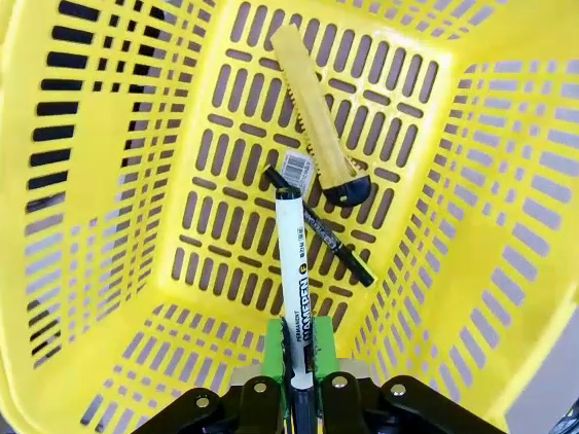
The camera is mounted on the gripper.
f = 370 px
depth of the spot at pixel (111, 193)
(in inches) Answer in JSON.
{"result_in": 8.5}
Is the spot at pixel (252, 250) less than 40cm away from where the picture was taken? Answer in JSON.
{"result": true}
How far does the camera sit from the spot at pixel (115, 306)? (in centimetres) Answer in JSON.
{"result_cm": 26.9}
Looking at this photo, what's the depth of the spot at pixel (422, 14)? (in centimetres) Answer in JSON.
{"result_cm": 20.9}
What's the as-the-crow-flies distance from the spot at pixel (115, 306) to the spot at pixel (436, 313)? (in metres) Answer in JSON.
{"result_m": 0.236}
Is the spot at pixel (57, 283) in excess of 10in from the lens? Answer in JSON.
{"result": false}
